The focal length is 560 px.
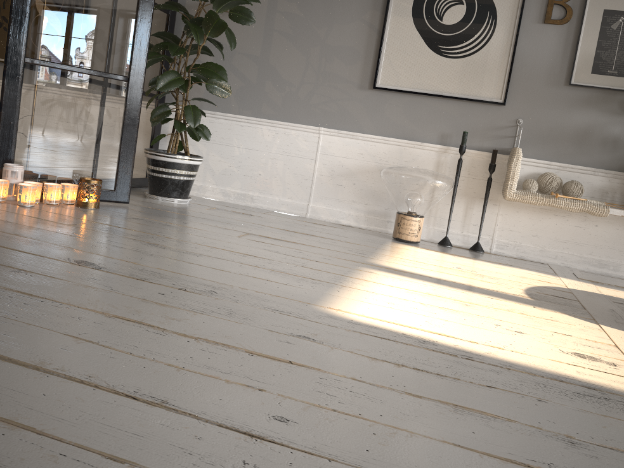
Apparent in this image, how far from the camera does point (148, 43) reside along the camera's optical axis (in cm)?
287

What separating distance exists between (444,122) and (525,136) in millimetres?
484

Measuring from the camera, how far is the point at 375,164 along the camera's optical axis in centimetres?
357

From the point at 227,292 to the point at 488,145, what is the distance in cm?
226

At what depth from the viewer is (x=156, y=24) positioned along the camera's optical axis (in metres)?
3.66

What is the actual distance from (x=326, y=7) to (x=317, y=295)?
2410mm

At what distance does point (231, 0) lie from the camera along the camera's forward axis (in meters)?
2.95

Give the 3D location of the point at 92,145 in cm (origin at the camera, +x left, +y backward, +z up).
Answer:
(113, -286, 45)

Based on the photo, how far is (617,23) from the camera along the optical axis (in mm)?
3096

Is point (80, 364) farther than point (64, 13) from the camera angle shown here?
No

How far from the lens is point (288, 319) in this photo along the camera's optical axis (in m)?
1.52

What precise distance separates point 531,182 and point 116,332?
104 inches

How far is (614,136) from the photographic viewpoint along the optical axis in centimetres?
319

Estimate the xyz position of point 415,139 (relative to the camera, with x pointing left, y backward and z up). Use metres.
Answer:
(-0.65, -3.49, 0.59)

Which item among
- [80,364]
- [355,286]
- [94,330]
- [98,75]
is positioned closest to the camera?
[80,364]

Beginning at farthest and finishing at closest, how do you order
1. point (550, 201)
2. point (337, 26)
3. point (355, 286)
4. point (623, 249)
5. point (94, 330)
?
1. point (337, 26)
2. point (623, 249)
3. point (550, 201)
4. point (355, 286)
5. point (94, 330)

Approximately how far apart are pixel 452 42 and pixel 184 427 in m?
3.03

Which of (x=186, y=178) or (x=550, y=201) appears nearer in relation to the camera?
(x=550, y=201)

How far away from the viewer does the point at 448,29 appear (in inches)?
132

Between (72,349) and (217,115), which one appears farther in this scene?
(217,115)

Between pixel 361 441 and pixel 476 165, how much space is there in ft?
8.97

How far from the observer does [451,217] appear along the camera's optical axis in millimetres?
3359

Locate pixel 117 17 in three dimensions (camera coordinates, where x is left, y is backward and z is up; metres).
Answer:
(0.98, -2.78, 1.09)
